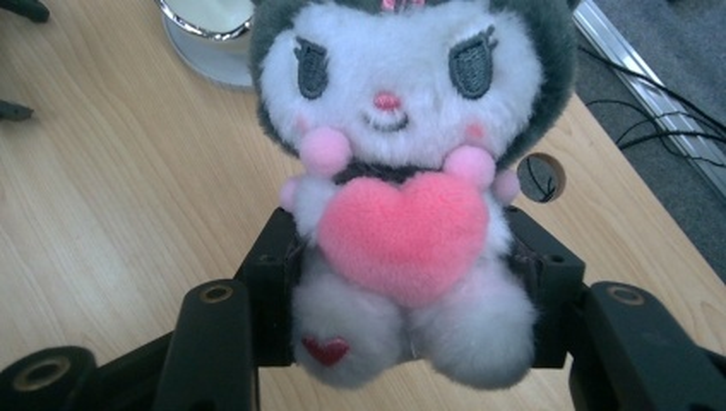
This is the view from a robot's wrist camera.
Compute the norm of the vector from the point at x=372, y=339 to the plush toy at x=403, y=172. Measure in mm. Looks like 34mm.
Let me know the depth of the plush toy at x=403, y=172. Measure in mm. Somewhere near 77mm.
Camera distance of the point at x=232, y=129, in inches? Around 13.5in.
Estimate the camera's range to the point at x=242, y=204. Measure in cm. Approximately 33.2cm.
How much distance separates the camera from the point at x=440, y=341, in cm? Its depth is about 7.0cm.
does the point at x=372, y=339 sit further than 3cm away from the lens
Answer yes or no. Yes
